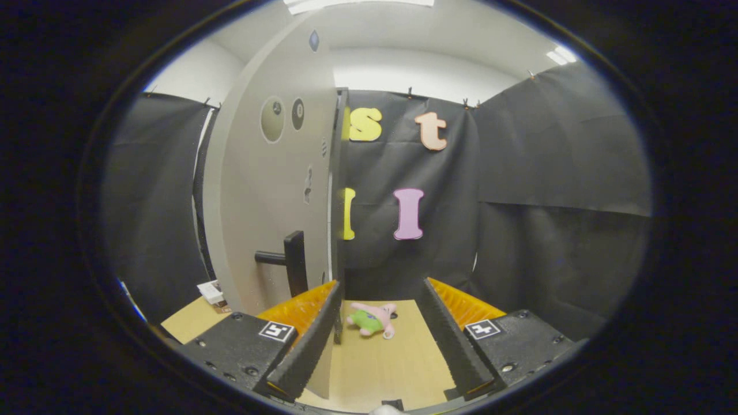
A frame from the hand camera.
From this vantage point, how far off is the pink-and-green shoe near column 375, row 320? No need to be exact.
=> 0.62 m
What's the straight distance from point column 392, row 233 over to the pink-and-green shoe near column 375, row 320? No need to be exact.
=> 0.53 m
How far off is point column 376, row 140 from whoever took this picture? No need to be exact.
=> 0.93 m
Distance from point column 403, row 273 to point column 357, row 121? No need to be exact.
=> 1.02 m
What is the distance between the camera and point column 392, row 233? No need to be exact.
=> 0.99 m
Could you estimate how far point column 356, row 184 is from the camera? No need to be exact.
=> 0.96 m
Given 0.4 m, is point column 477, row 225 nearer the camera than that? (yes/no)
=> no
